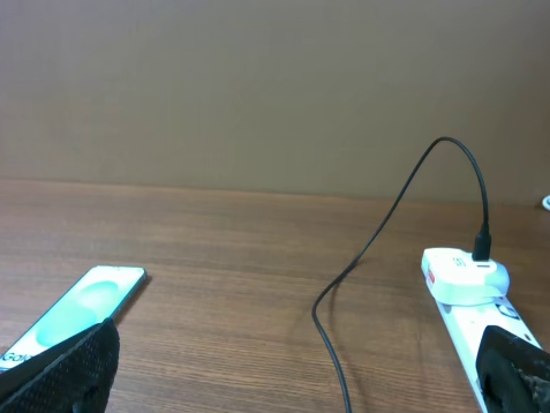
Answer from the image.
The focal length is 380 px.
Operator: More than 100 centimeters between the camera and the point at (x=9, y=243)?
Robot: Nope.
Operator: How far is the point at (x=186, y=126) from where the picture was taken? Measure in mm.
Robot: 638
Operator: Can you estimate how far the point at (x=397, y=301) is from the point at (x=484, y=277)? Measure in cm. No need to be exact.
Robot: 9
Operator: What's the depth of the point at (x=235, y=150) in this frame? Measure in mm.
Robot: 641
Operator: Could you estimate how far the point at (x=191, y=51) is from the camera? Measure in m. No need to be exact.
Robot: 0.58
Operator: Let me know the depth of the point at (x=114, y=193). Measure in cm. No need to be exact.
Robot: 67
